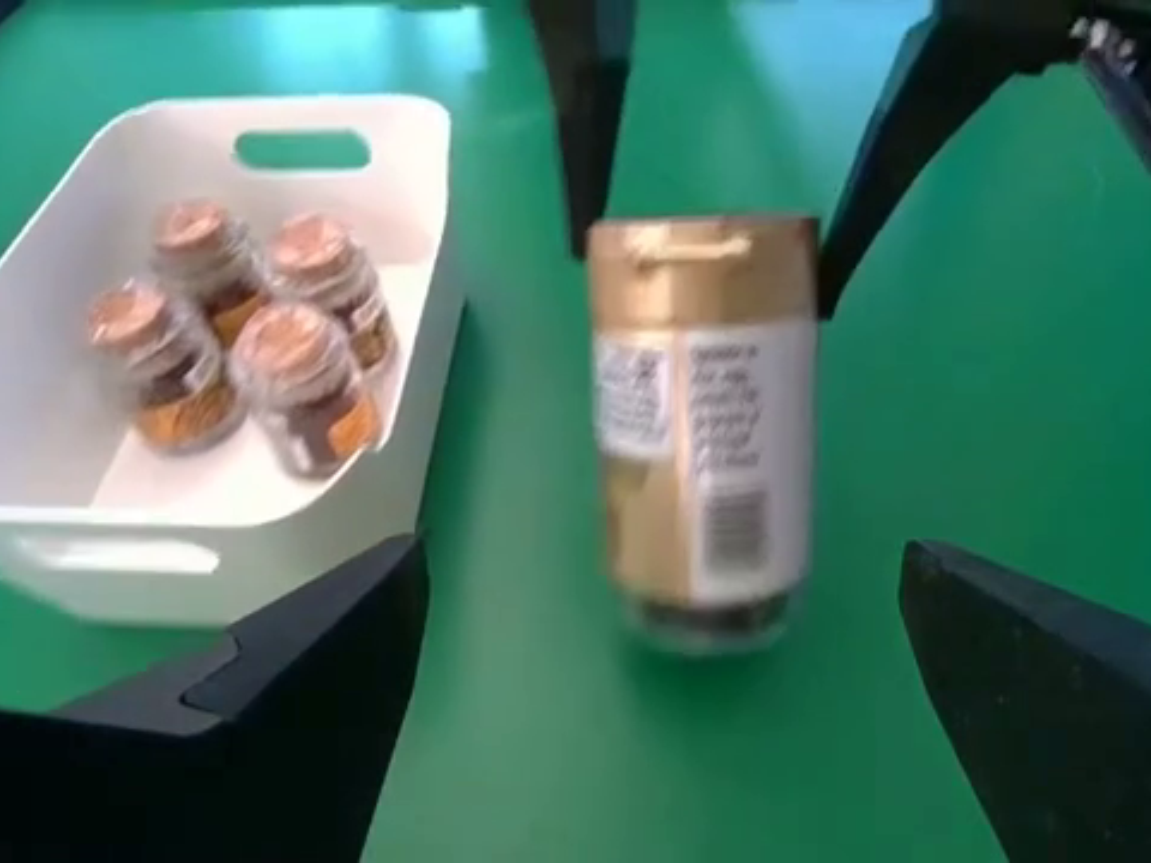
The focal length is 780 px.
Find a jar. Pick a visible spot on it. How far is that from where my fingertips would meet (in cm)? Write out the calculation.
Where the fingertips would meet: at (646, 575), depth ≈ 11.0 cm
Jar: at (149, 334), depth ≈ 26.1 cm
Ahead = object depth - fingertip depth = 26.1 - 11.0 = 15.1 cm
Right of the fingertips ≈ -15.4 cm
Down from the fingertips ≈ -5.5 cm
Straight-line distance = √(ahead² + right² + down²) = √(15.1² + (-15.4)² + (-5.5)²) = 22.3 cm
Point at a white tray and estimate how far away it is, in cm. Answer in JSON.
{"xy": [1, 463], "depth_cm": 25.0}
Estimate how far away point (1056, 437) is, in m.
0.291
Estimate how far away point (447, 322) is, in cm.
31.5
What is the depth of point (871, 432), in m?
0.297
